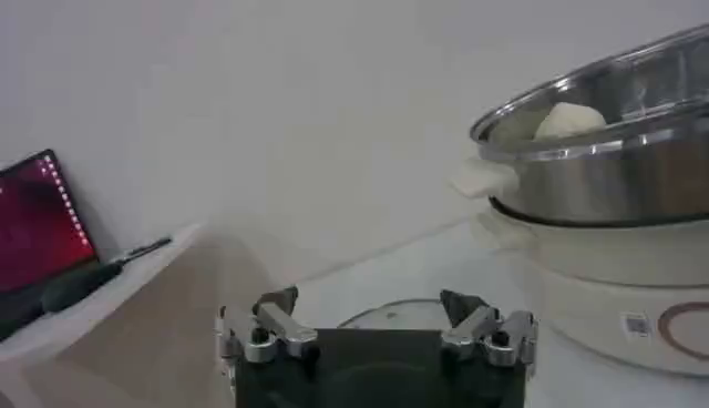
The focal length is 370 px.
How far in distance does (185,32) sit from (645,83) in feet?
2.306

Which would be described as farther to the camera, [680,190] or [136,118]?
[136,118]

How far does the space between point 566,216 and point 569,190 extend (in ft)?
0.083

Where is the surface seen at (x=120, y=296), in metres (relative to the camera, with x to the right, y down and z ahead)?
(-0.303, 0.120, 0.474)

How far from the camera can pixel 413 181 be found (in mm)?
706

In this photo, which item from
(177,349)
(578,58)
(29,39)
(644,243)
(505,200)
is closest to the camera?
(644,243)

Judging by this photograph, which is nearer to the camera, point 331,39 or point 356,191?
point 331,39

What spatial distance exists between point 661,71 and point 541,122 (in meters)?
0.129

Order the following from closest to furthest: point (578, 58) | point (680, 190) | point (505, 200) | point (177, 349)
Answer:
point (680, 190) < point (505, 200) < point (578, 58) < point (177, 349)

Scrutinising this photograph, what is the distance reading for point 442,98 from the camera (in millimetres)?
654

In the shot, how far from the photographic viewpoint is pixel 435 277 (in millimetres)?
585

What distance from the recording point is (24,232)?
75.4cm

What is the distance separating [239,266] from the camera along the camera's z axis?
2.617ft

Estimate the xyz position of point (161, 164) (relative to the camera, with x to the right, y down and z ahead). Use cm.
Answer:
(-38.6, -8.1, 73.6)

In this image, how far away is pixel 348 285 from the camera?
27.08 inches

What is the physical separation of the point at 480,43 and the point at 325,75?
27.3 centimetres

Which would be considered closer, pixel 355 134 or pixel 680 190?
pixel 680 190

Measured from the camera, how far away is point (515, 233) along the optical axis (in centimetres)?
33.6

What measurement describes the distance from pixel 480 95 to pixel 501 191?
1.294 ft

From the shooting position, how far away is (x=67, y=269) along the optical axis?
0.753 metres

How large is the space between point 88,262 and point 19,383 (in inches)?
19.00

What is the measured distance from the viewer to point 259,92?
67.8 cm

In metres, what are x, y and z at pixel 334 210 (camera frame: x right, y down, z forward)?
(-0.036, 0.011, 0.739)
